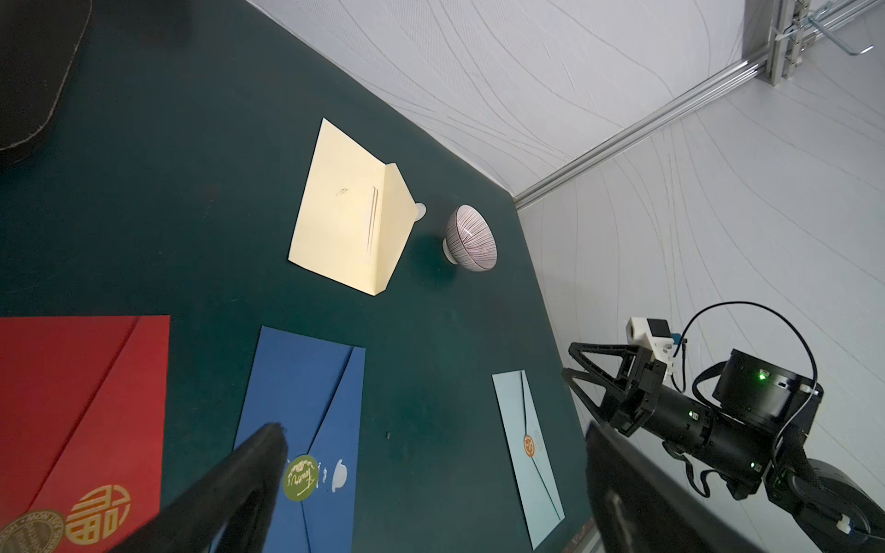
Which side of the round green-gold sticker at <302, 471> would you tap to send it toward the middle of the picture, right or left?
left

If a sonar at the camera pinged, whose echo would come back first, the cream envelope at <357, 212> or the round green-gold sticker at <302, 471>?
the round green-gold sticker

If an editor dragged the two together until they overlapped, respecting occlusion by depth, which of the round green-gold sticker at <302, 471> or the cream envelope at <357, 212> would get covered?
the cream envelope

